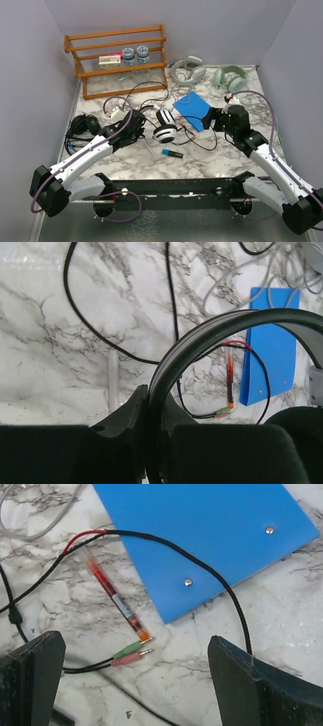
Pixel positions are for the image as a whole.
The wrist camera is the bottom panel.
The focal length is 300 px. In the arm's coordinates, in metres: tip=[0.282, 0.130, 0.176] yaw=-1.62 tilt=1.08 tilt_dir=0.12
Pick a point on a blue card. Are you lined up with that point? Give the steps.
Blue card: pixel (201, 505)
Going straight down, the gripper lands at: (187, 651)
Offset right in the picture: about 0.024 m
Offset up in the picture: about 0.145 m
Picture right, in the arm's axes = (cos(yaw), sin(yaw)) = (cos(-1.62), sin(-1.62)) = (-0.049, -0.999)
Picture up, in the arm's axes = (-sin(yaw), cos(yaw)) = (0.999, -0.049)
Move = offset right * picture right + offset up * picture up = 0.024 * (-0.049, -0.999) + 0.145 * (0.999, -0.049) = (0.144, -0.031) m
New position = tip + move = (0.282, 0.130) + (0.144, -0.031) = (0.426, 0.099) m
Distance to move = sqrt(0.144^2 + (-0.031)^2) = 0.147 m
Lined up (within 0.02 m)? 0.147 >= 0.02, so no
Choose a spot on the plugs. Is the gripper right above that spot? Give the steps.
Plugs: pixel (129, 655)
Going straight down, the gripper lands at: (187, 651)
Offset right in the picture: about -0.060 m
Offset up in the picture: about -0.004 m
Picture right, in the arm's axes = (cos(yaw), sin(yaw)) = (cos(-1.62), sin(-1.62)) = (-0.049, -0.999)
Picture up, in the arm's axes = (-sin(yaw), cos(yaw)) = (0.999, -0.049)
Move = offset right * picture right + offset up * picture up = -0.060 * (-0.049, -0.999) + (-0.004) * (0.999, -0.049) = (-0.001, 0.060) m
New position = tip + move = (0.282, 0.130) + (-0.001, 0.060) = (0.281, 0.190) m
Distance to move = sqrt((-0.001)^2 + 0.060^2) = 0.060 m
Lined up (within 0.02 m)? 0.060 >= 0.02, so no
